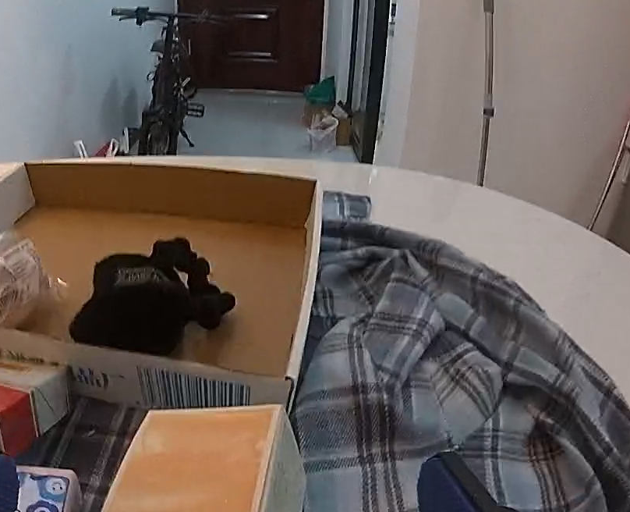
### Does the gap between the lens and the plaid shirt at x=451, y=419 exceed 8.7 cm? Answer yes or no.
Yes.

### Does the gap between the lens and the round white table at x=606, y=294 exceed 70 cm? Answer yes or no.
No.

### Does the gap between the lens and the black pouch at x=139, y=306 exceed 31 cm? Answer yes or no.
No.

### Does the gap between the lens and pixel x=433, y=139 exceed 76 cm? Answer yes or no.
Yes.

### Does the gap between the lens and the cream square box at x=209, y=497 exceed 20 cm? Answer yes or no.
No.

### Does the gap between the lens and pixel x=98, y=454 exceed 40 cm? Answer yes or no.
No.

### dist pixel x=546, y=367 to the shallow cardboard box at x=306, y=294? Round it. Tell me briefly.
roughly 13 cm

